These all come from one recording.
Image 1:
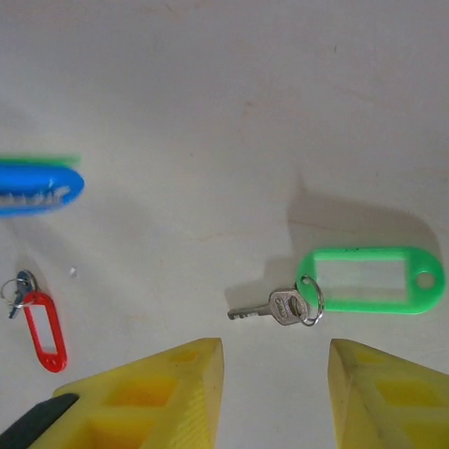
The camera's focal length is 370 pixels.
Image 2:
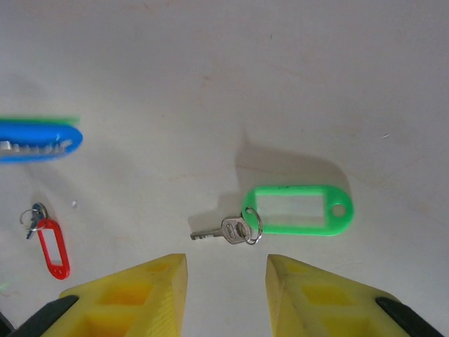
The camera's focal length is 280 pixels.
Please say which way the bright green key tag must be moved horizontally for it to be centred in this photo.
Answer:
left
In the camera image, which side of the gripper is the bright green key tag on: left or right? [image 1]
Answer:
right
